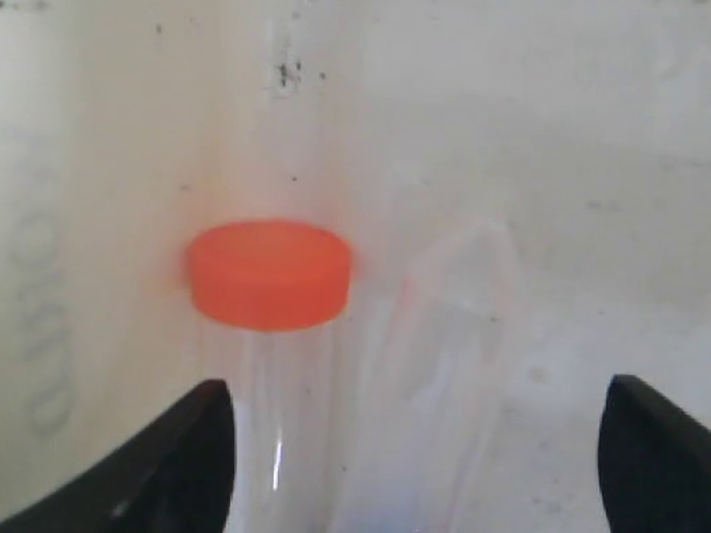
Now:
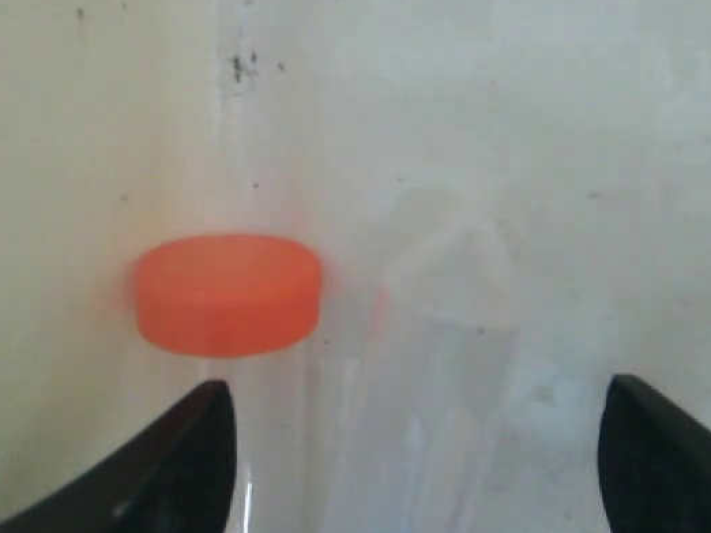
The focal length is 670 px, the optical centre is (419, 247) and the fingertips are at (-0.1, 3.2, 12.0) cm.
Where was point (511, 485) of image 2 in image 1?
[508, 452]
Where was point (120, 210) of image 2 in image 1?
[180, 198]
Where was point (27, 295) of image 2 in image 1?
[105, 268]
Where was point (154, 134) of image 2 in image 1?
[210, 129]
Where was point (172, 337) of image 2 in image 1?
[220, 311]
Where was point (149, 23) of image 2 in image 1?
[210, 33]
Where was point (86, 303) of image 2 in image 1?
[149, 277]
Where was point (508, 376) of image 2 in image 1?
[509, 357]
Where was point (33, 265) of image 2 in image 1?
[111, 243]
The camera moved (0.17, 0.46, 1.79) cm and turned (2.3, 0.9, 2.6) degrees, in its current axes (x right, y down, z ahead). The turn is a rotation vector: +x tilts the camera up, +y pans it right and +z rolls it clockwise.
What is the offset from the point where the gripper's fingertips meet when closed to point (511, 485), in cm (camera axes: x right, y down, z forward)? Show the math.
Match in image 1: (508, 452)
Lens distortion: small
Without the rotation = (508, 452) rotated by (-2.3, -0.9, -2.6) degrees = (508, 477)
Parallax in y = 477 − 485 = -8 px, too small to triangulate
Depth ≈ 14.1 cm
Right of the camera = (x − centre x) × depth ÷ focal length = (511 − 419) × 14.1 ÷ 670 = 1.9 cm
Down from the camera = (y − centre y) × depth ÷ focal length = (485 − 247) × 14.1 ÷ 670 = 5.0 cm
Offset = (right, down, depth) − fingertips = (1.9, 5.0, 14.1) − (-0.1, 3.2, 12.0) = (2.0, 1.8, 2.1) cm
Between the fingers? no
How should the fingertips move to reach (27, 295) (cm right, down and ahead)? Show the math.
Match in image 1: (105, 268)
Lens distortion: small
Without the rotation = (105, 268) rotated by (-2.3, -0.9, -2.6) degrees = (93, 310)
Parallax in x = 93 − 27 = 66 px
Pixels from centre = 93 − 419 = -326 px
Depth = (focal length × move right − pixels from centre × move ahead) ÷ parallax = (670 × 0.17 − (-326) × 1.79) ÷ 66 = (113.9 − (-583.54)) ÷ 66 = 697.44 ÷ 66 = 10.6 cm
Right of the camera = (x − centre x) × depth ÷ focal length = (27 − 419) × 10.6 ÷ 670 = -6.2 cm
Down from the camera = (y − centre y) × depth ÷ focal length = (295 − 247) × 10.6 ÷ 670 = 0.8 cm
Offset = (right, down, depth) − fingertips = (-6.2, 0.8, 10.6) − (-0.1, 3.2, 12.0) = (-6.1, -2.4, -1.4) cm
Between the fingers? no
